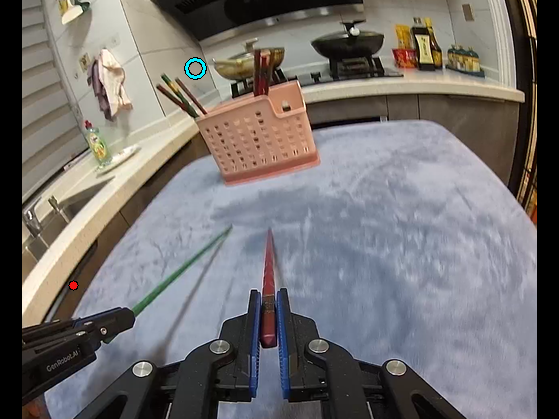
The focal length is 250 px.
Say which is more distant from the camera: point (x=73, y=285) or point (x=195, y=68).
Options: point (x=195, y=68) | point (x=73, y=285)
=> point (x=195, y=68)
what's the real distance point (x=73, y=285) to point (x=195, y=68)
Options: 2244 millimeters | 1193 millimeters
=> 1193 millimeters
